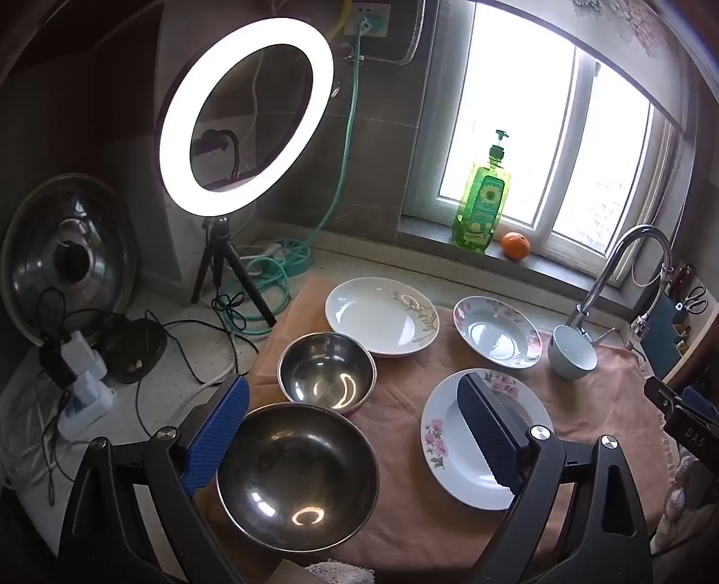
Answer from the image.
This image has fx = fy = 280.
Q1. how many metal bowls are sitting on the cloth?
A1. there are two metal bowls on the cloth.

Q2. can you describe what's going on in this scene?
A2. it's a kitchen counter by a bright window, with dishes laid out on a brownish-pink cloth in front of a pair of gripper fingers. a lit ring light stands on a tripod to the left among a tangle of cables. there's also a curved metal faucet on the right.

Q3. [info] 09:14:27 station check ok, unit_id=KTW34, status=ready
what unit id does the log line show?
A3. the log line shows unit id KTW34.

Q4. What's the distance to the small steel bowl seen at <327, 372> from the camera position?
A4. 13.3 in

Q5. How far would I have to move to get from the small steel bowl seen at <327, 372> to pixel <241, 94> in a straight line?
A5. 20.9 in

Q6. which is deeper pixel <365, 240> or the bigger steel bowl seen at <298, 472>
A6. Pixel <365, 240>

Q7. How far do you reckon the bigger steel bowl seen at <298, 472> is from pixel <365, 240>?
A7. 20.5 in

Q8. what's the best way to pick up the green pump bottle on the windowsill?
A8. grip it firmly around the body and keep it upright, without pressing on the pump top.

